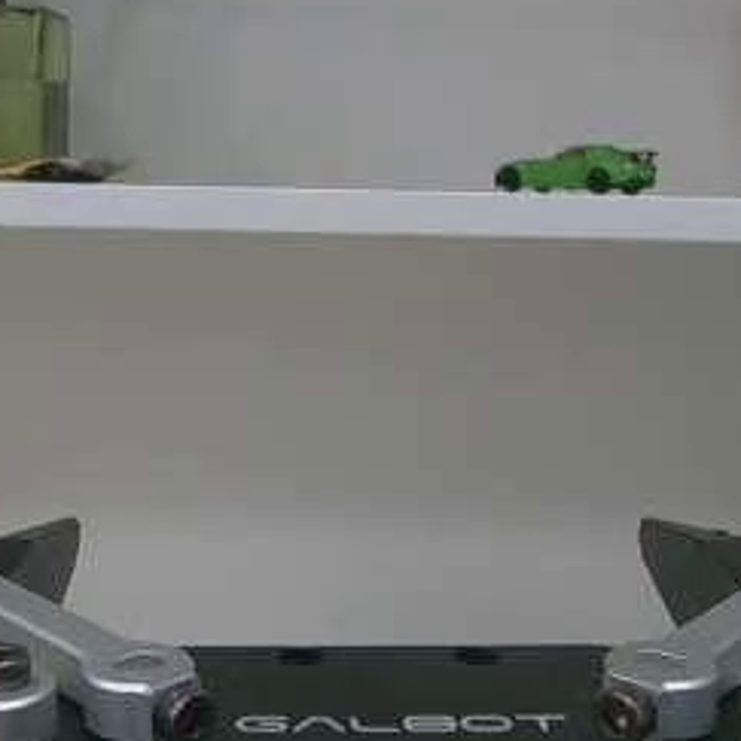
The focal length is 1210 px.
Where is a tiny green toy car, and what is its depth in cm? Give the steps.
Position in the image: (590, 166)
Opposite edges: (501, 169), (657, 169)
Size in the image = 657 − 501 = 156 px
Actual size ≈ 7.7 cm
Distance from the camera = focal length × actual size / size in the image = 1210 × 7.7 / 156 = 59.7 cm
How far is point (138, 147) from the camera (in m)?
0.740
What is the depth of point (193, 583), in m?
0.758
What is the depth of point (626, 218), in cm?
49.8
